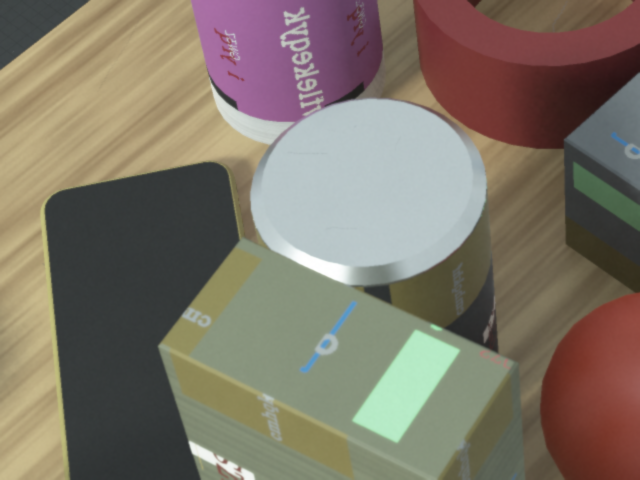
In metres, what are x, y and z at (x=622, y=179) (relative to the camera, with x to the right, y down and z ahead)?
(0.102, -0.020, 0.657)

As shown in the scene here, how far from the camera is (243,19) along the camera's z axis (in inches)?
27.75

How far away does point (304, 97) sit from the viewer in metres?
0.737

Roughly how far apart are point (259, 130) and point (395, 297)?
0.180 metres

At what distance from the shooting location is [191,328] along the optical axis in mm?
494

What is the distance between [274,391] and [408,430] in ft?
0.116

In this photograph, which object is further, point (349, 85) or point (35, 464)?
point (349, 85)

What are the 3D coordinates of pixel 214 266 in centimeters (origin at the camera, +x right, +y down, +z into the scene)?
(-3.9, 1.0, 72.0)

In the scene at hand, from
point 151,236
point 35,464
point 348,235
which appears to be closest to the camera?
point 348,235

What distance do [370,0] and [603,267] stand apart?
13.2cm

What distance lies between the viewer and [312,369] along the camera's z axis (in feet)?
1.584

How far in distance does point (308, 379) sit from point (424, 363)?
0.029 meters

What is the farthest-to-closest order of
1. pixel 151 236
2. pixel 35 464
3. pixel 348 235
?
pixel 151 236
pixel 35 464
pixel 348 235

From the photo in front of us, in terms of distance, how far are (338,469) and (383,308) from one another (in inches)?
1.65

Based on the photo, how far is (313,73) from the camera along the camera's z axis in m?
0.728

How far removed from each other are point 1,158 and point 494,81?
0.653 feet

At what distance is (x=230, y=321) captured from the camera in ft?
1.621

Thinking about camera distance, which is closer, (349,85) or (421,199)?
(421,199)

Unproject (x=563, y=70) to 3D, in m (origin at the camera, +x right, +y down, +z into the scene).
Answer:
(0.088, -0.061, 0.709)

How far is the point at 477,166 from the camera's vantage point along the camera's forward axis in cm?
60.7

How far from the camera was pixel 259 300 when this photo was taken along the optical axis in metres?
0.497

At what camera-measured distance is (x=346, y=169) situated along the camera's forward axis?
61.0 centimetres
